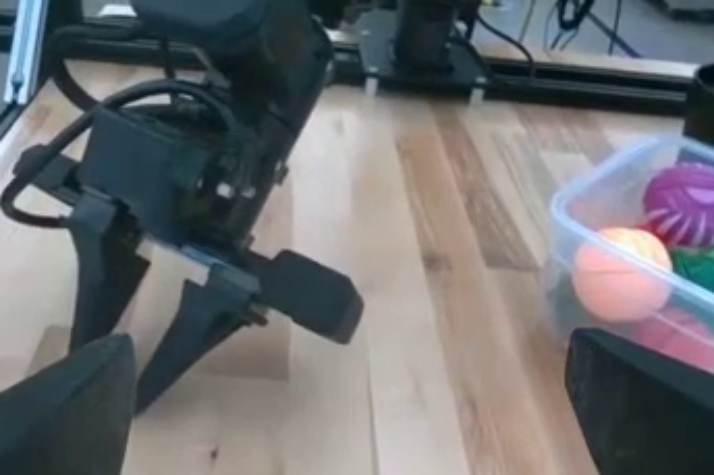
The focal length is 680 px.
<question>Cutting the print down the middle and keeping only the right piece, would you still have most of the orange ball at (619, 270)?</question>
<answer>yes</answer>
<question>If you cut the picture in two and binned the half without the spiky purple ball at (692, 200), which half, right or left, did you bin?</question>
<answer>left</answer>
